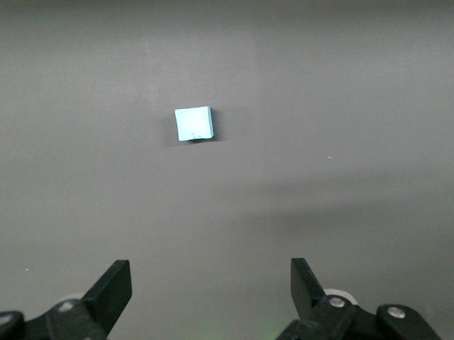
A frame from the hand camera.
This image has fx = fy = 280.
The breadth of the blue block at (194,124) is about 6.4 cm.
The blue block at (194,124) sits 51.7 cm from the camera.
